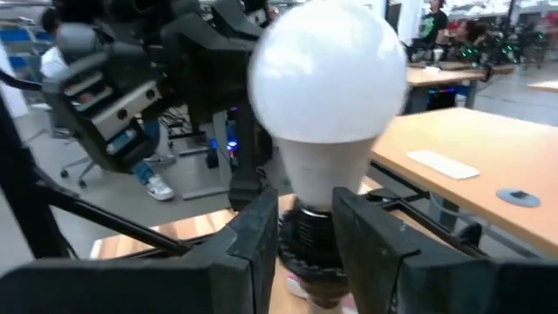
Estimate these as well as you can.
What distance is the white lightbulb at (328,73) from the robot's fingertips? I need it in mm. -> The fingertips are 48 mm from the white lightbulb at (328,73).
